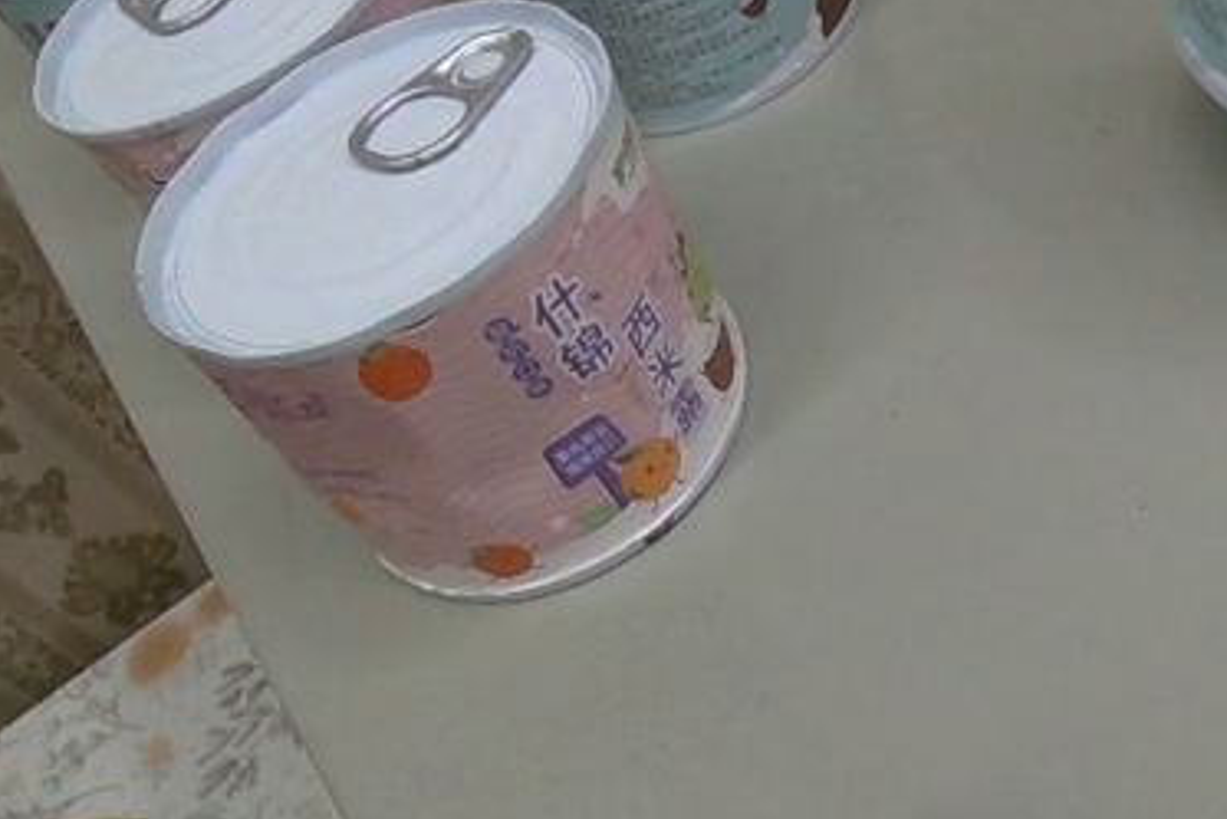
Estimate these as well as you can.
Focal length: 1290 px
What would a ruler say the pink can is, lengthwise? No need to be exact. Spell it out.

ninety-five millimetres

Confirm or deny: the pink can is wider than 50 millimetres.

yes

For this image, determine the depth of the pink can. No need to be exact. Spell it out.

one hundred sixty-six millimetres

